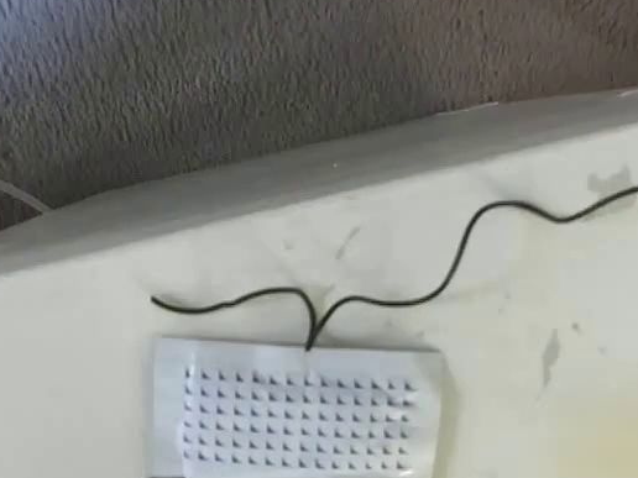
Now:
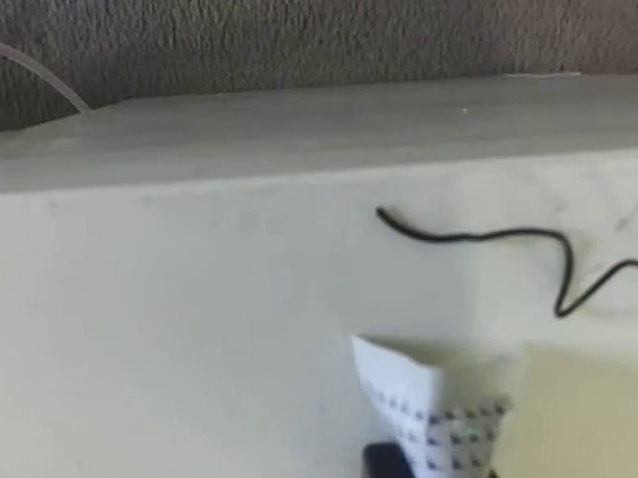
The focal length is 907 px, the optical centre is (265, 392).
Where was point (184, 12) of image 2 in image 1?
[133, 109]
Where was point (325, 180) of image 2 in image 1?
[102, 257]
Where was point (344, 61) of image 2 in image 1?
[286, 127]
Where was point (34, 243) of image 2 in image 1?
out of view
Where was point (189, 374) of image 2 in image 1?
[33, 422]
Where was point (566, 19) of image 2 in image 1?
[486, 54]
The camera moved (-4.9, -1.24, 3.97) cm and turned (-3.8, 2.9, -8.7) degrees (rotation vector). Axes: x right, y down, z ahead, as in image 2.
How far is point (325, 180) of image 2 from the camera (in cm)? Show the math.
Same point in image 1: (102, 257)
Lens distortion: small
Corrected for the turn = (102, 257) rotated by (3.8, -2.9, 8.7) degrees = (79, 166)
Parallax in x = 79 - 325 = -246 px
Pixels from centre = 79 - 265 = -186 px
Depth = (focal length * move right - pixels from centre * move ahead) / parallax = (907 * (-4.9) - (-186) * 3.97) / (-246) = (-4444.3 - (-738.42)) / (-246) = -3705.88 / (-246) = 15.1 cm
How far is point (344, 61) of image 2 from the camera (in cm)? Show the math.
Same point in image 1: (286, 127)
Lens distortion: small
Corrected for the turn = (286, 127) rotated by (3.8, -2.9, 8.7) degrees = (286, 64)
Parallax in x = 286 - 344 = -58 px
Pixels from centre = 286 - 265 = 21 px
Depth = (focal length * move right - pixels from centre * move ahead) / parallax = (907 * (-4.9) - 21 * 3.97) / (-58) = (-4444.3 - 83.37) / (-58) = -4527.67 / (-58) = 78.1 cm
